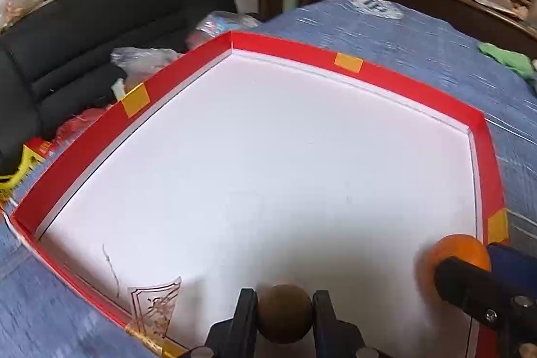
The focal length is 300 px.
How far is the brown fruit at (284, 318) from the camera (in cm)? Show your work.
Actual span ≈ 2.2 cm
Edges: (284, 284), (284, 344)
Apparent span = 344 - 284 = 60 px
Distance = focal length × actual span / apparent span = 300 × 2.2 / 60 = 11.0 cm
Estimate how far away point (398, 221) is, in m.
0.157
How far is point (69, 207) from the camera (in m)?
0.150
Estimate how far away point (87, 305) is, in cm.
11.7
